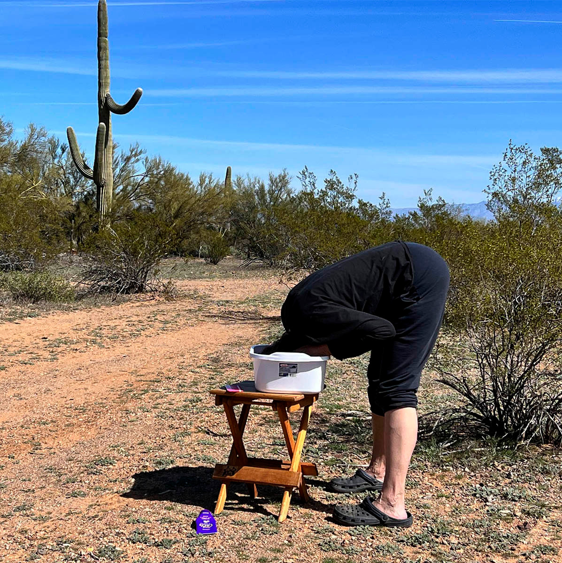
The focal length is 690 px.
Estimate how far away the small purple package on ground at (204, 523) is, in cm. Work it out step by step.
Opposite edges: (205, 509), (205, 534)
Real size ≈ 12.4 cm
Apparent size = 534 - 509 = 25 px
Depth = focal length · real size / apparent size = 690 · 12.4 / 25 = 342.2 cm
